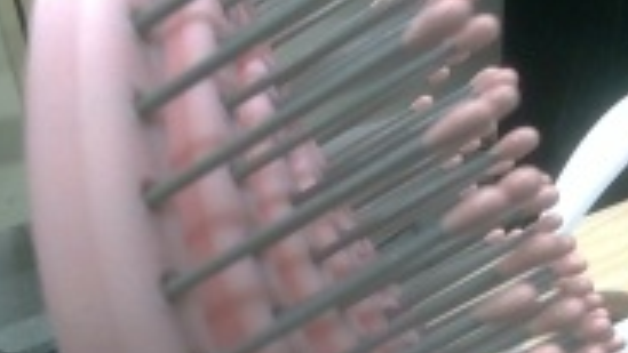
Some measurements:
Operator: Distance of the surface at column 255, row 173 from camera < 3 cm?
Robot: No.
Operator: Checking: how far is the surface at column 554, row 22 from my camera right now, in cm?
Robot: About 126.6 cm.
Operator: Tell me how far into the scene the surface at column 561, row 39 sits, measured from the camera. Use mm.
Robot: About 1285 mm.
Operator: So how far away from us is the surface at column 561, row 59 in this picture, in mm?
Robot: About 1304 mm.
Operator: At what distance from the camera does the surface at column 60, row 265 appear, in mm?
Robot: About 51 mm.
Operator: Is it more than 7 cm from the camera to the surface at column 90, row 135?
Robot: No.
